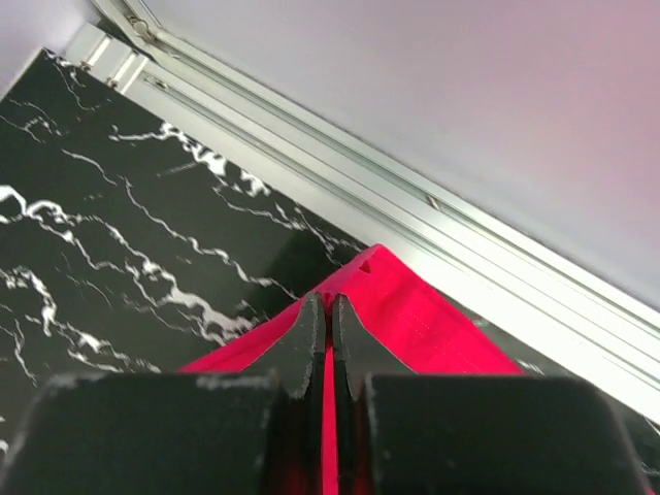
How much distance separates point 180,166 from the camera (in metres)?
0.29

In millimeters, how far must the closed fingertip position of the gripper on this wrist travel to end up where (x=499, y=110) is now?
126

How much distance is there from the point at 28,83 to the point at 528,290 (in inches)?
16.06

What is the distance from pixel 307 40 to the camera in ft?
0.75

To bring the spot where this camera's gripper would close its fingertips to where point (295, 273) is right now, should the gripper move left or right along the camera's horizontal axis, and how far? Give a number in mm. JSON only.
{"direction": "left", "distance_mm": 24}

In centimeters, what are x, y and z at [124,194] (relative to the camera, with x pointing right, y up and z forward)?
(-15.5, 4.2, 29.6)

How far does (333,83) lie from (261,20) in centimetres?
5.6

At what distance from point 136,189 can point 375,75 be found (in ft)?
0.62

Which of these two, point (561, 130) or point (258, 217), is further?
point (258, 217)

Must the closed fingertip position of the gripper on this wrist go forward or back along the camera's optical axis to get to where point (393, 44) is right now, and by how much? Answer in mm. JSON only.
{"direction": "forward", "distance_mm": 42}

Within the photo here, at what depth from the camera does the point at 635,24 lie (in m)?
0.12

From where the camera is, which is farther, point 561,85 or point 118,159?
point 118,159

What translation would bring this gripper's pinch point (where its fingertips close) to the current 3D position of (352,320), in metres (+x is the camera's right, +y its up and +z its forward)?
(0.007, 0.000, -0.032)

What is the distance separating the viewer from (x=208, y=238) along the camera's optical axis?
11.15 inches

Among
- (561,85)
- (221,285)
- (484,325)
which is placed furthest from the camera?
(221,285)

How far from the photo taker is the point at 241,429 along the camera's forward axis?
0.103 ft

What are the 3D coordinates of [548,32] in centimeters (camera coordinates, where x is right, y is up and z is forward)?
(7.5, 7.7, 14.0)

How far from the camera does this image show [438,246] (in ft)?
0.89

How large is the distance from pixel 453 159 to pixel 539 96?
0.302 ft

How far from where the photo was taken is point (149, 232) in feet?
0.95

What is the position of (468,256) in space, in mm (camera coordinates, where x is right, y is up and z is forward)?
(89, -3, 268)

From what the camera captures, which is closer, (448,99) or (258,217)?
(448,99)

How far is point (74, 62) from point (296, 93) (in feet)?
0.61

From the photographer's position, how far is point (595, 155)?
184 millimetres

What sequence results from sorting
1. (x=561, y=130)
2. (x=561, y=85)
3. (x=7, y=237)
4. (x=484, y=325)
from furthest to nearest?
(x=7, y=237)
(x=484, y=325)
(x=561, y=130)
(x=561, y=85)

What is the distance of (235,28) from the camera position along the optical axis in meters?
0.27

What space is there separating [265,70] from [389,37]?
13.8 centimetres
